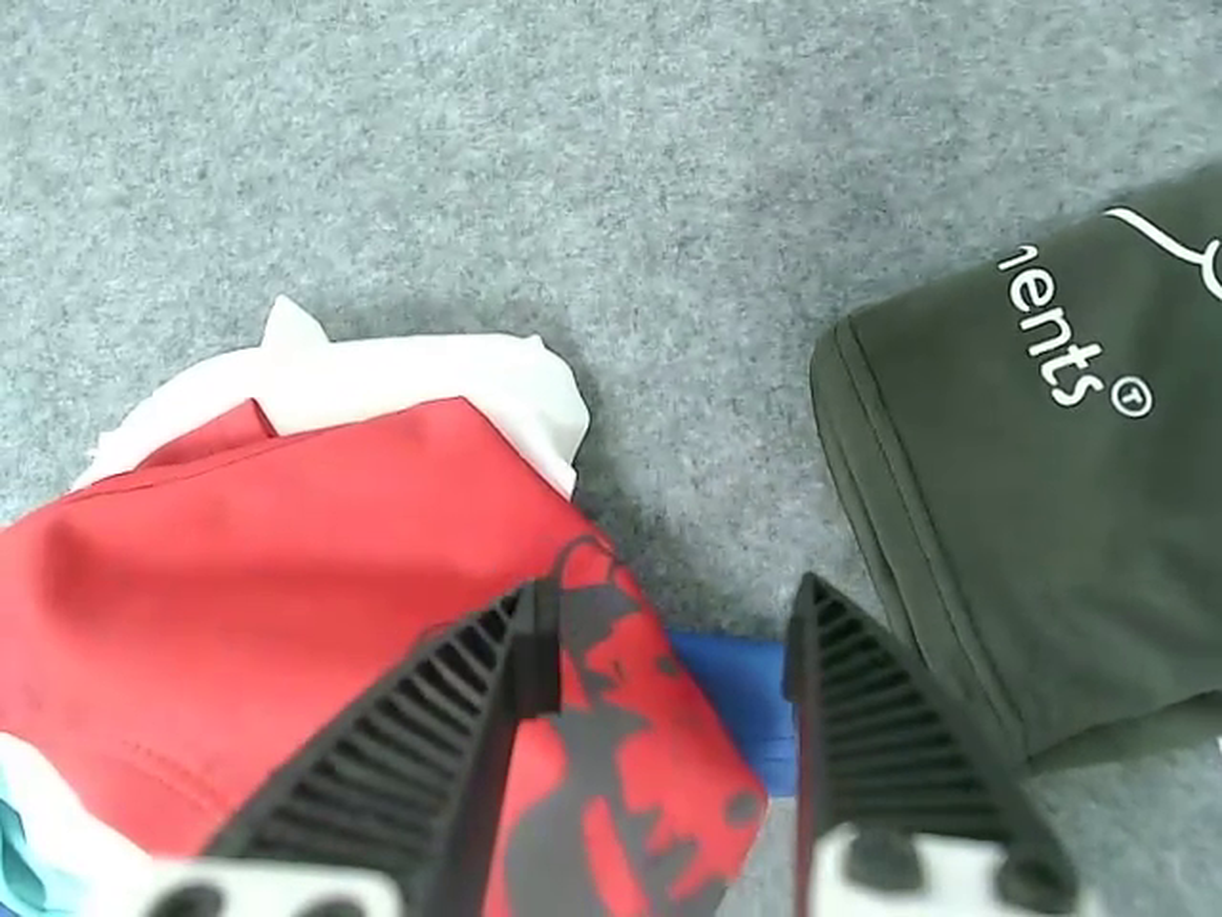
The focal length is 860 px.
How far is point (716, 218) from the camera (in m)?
0.31
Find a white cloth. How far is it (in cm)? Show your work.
Pixel: (312, 383)
Edge pixels: (153, 392), (580, 398)
Span in the image = √((580 - 153)² + (398 - 392)²) = 427 px
Physical span ≈ 13.5 cm
Distance = focal length · physical span / span in the image = 860 · 13.5 / 427 = 27.2 cm
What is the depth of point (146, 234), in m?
0.35
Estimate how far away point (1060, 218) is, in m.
0.29
